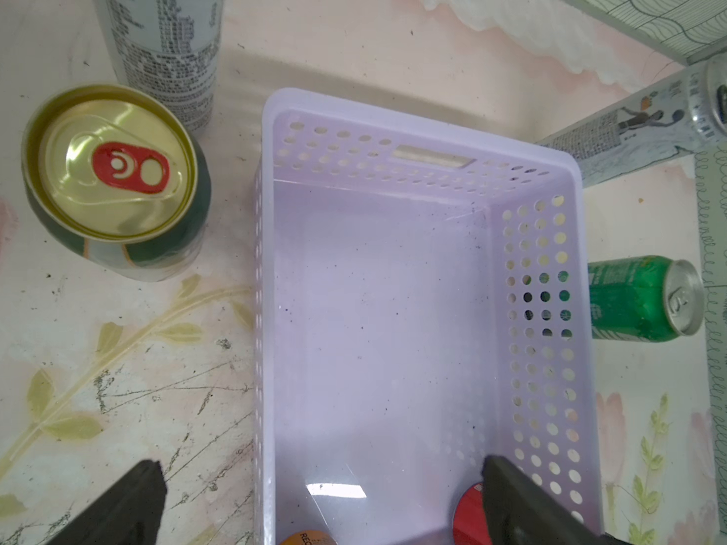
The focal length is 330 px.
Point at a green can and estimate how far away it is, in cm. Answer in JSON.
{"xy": [646, 293], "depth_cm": 25.0}
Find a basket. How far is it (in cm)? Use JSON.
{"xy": [425, 330], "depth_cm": 29.9}
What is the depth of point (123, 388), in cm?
21.4
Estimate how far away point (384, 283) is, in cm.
28.7
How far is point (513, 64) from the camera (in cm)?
36.9
